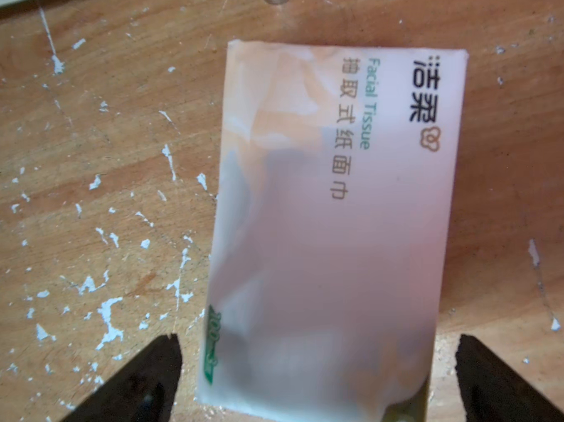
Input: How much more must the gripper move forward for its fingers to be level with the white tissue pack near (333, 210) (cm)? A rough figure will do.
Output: 2 centimetres ahead.
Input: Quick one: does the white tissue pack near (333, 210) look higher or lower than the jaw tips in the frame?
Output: The white tissue pack near (333, 210) is higher in the frame.
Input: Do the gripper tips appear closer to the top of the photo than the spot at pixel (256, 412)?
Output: Yes.
